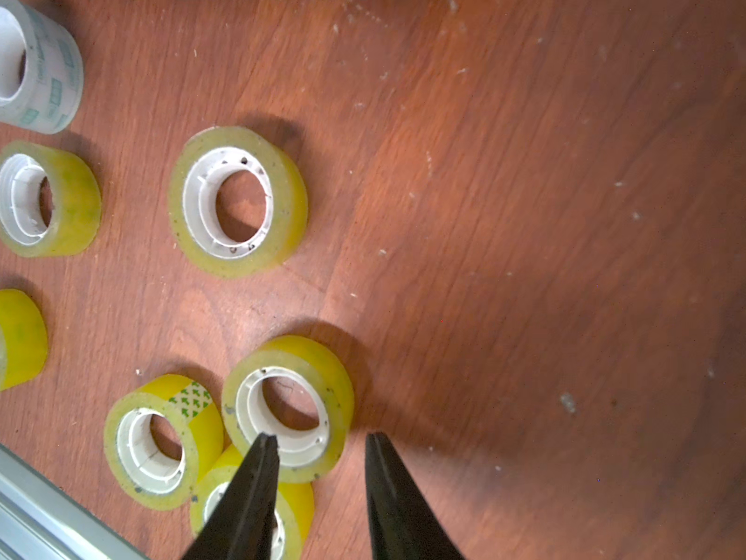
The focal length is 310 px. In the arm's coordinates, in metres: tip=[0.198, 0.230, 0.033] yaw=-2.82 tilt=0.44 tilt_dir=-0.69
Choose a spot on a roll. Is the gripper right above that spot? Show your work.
Roll: pixel (224, 150)
Spot straight below the gripper: (337, 435)
Offset right in the picture ≈ -0.040 m
Offset up in the picture ≈ 0.089 m
Picture right, in the arm's axes = (cos(yaw), sin(yaw)) = (cos(-2.82), sin(-2.82)) = (-0.949, -0.316)
Picture up, in the arm's axes = (-sin(yaw), cos(yaw)) = (0.316, -0.949)
Move = offset right × picture right + offset up × picture up = -0.040 × (-0.949, -0.316) + 0.089 × (0.316, -0.949) = (0.066, -0.072) m
Goal = tip + move = (0.198, 0.230) + (0.066, -0.072) = (0.264, 0.158) m
Length of the move = √(0.066² + (-0.072)²) = 0.098 m
Lined up (within 0.02 m)? 0.098 ≥ 0.02, so no
